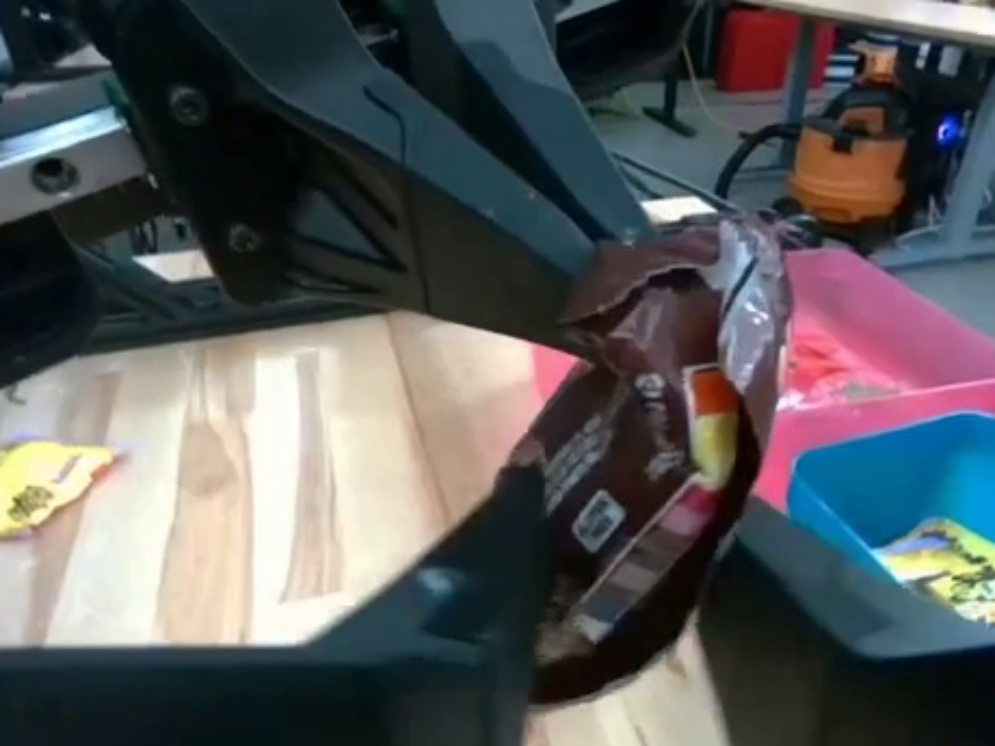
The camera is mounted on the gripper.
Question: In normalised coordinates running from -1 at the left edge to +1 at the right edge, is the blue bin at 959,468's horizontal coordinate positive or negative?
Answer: positive

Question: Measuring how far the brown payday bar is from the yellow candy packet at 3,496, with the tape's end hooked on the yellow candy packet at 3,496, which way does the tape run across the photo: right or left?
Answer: right

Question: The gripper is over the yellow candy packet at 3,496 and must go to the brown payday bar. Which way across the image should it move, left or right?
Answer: right

